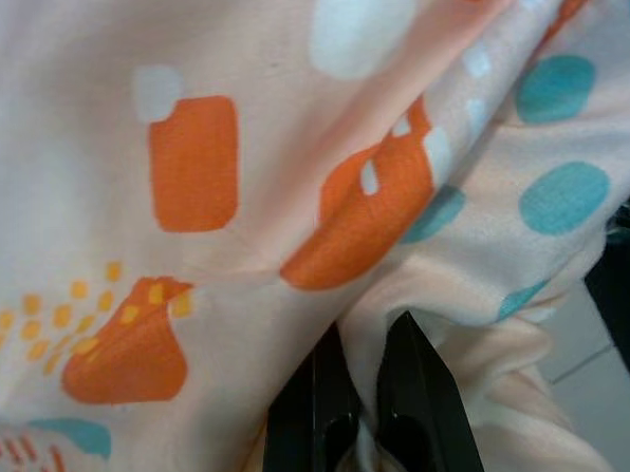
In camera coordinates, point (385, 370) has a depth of 7.2cm.
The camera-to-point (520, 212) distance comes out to 8.0cm.
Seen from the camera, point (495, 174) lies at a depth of 8.0cm.
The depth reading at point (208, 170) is 7.9cm.
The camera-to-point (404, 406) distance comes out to 6.9cm.
